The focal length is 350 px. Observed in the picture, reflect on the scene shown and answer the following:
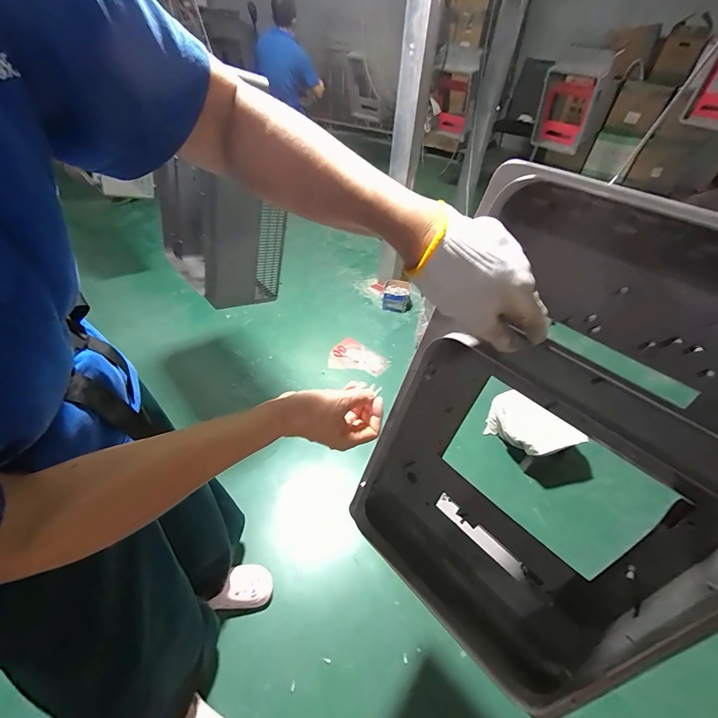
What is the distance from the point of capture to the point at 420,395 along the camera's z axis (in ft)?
1.969

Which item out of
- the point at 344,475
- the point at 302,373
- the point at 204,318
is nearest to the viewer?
the point at 344,475

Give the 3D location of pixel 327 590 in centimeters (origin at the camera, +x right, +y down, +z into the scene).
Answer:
(-9.0, 66.2, 98.7)

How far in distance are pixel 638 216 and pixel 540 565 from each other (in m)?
0.477

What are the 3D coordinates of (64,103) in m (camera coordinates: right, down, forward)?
(-0.197, -0.171, 0.231)

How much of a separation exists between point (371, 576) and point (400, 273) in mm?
1425

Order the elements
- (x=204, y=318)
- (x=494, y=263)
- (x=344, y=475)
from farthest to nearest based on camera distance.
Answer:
(x=204, y=318) → (x=344, y=475) → (x=494, y=263)

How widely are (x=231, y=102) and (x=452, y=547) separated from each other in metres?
0.705

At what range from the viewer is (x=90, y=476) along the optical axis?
0.284m

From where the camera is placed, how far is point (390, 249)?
183.5cm

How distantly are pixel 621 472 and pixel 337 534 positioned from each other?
1006mm

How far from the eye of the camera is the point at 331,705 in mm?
808

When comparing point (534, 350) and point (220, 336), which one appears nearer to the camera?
point (534, 350)

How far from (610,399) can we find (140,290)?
7.325 ft

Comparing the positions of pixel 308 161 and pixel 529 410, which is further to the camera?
pixel 529 410

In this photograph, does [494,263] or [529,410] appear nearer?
[494,263]

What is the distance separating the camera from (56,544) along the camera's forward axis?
244mm

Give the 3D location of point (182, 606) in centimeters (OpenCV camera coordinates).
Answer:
(-31.8, 44.5, 62.3)

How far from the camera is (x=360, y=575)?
1023 millimetres

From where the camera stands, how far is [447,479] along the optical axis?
1.994ft

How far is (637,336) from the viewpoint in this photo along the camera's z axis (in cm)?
38.6

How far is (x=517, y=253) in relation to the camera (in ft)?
0.924

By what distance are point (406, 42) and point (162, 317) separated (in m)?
1.595
